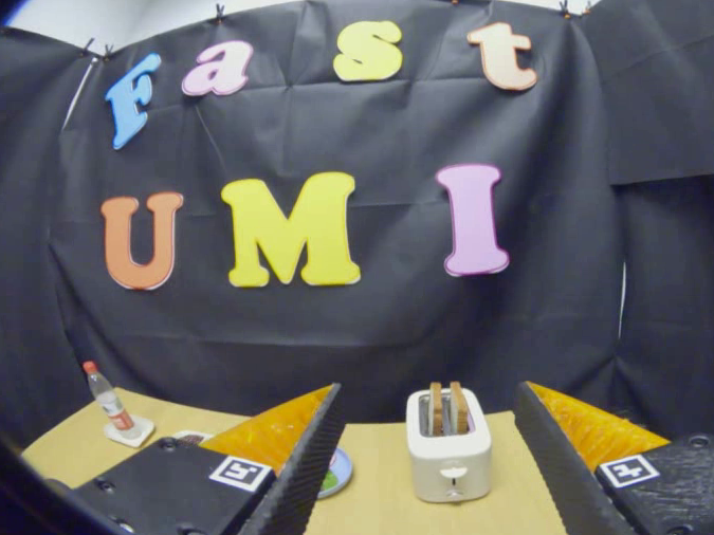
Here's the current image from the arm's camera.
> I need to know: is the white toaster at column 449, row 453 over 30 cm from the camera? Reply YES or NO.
YES
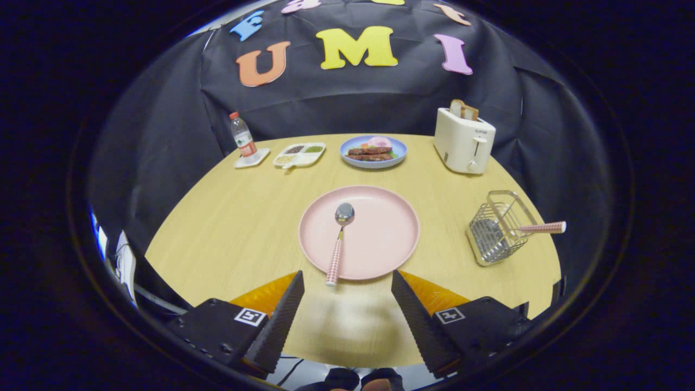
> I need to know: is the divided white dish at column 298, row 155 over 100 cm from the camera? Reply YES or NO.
NO
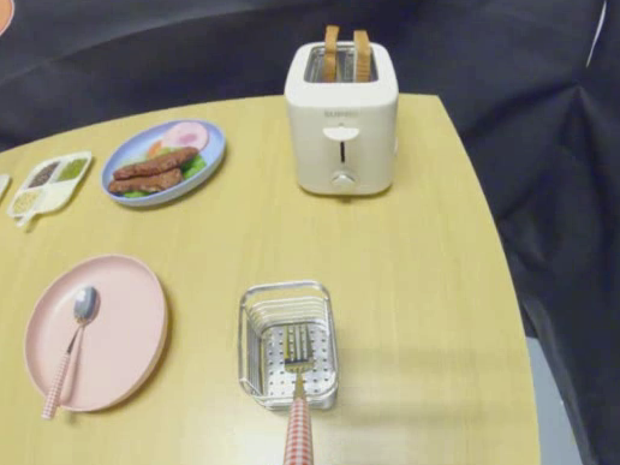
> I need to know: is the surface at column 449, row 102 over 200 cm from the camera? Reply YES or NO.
NO
